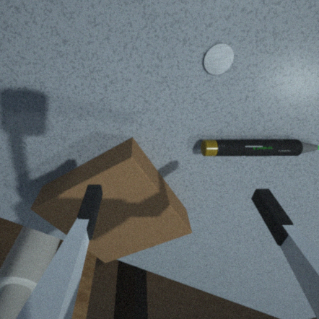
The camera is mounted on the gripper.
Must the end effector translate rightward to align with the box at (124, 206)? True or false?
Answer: False
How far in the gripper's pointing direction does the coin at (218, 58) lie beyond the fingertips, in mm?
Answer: 86
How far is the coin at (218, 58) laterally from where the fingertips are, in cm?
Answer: right by 3.9
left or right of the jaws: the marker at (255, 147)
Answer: right
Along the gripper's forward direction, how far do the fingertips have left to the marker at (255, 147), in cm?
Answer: 7.3
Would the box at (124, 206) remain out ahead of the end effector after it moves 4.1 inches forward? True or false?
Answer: False
